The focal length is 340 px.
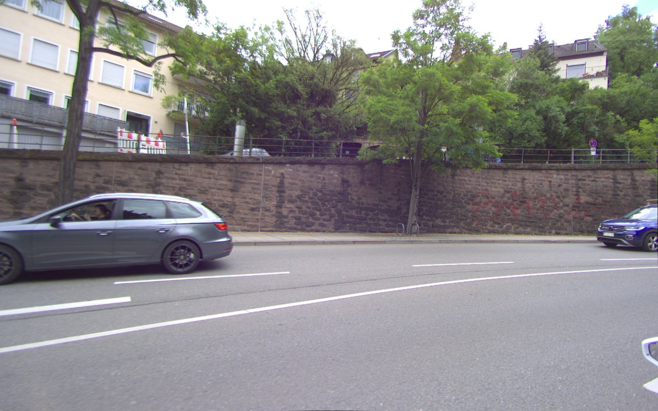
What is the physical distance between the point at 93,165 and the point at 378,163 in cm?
1213

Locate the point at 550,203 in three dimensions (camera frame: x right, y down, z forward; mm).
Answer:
(12030, -254, 18489)

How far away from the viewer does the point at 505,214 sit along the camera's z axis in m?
18.2

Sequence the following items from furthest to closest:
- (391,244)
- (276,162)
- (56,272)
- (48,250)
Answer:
1. (276,162)
2. (391,244)
3. (56,272)
4. (48,250)

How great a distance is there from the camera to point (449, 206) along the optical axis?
17762 mm

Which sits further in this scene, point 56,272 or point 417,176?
point 417,176

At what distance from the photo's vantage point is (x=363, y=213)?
16623 mm

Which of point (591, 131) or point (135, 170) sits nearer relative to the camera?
point (135, 170)

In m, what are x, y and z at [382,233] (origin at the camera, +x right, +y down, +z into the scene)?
(2.19, 1.06, 14.60)

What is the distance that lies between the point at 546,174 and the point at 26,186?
920 inches

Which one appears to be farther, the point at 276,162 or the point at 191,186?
the point at 276,162

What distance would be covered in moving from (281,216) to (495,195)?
1154 centimetres

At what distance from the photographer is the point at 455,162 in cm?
1652

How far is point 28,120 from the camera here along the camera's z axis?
715 inches

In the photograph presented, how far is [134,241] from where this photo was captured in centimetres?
594

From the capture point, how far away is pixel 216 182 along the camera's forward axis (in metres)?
14.3

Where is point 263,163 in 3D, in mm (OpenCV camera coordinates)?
(-3085, -1932, 15241)

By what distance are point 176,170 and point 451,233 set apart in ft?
40.6

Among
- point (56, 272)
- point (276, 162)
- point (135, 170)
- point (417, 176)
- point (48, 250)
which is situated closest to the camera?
point (48, 250)

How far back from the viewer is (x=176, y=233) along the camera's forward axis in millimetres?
6290

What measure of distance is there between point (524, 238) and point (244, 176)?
471 inches

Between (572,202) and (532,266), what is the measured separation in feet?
44.4

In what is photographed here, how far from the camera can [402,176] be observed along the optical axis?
17.4 meters
